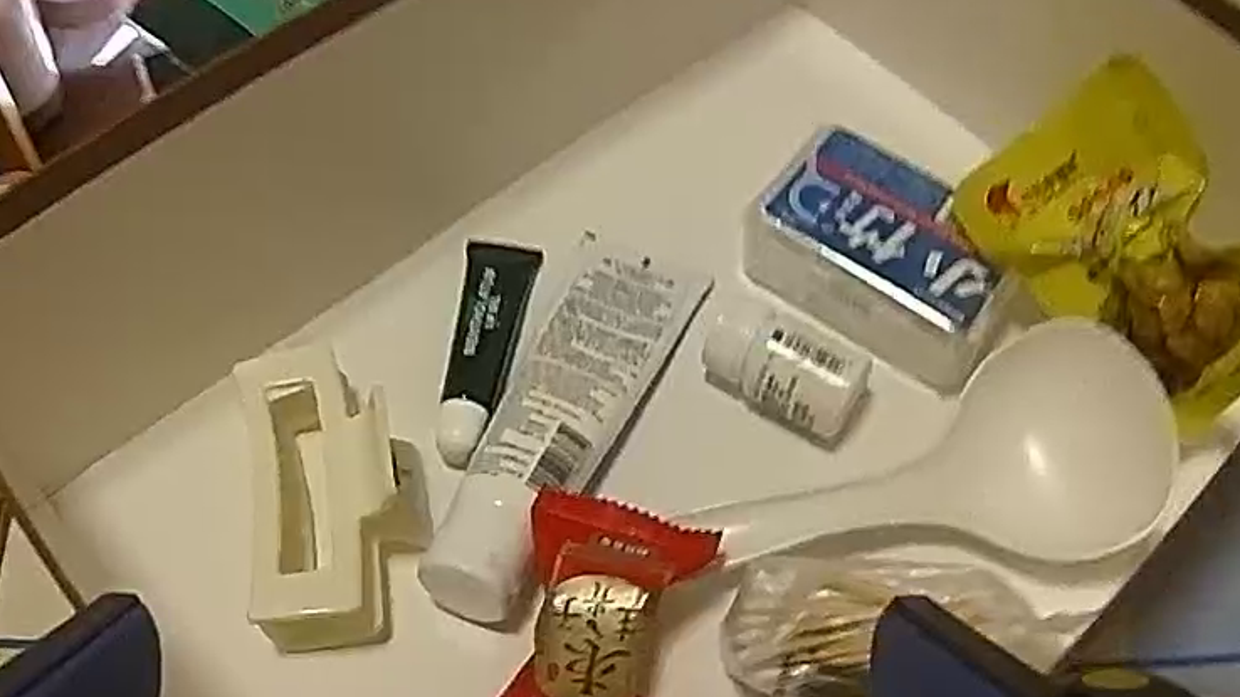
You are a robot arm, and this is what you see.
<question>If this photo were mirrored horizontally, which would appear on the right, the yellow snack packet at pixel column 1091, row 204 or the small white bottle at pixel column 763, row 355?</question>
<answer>the small white bottle</answer>
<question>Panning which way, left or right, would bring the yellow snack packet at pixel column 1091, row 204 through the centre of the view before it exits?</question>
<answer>right</answer>
